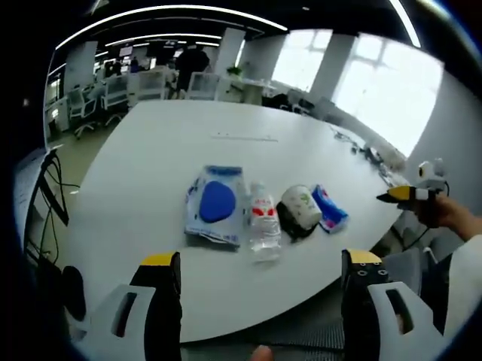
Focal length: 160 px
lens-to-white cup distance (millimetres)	325
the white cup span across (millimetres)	53
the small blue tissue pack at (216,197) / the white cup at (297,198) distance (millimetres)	172
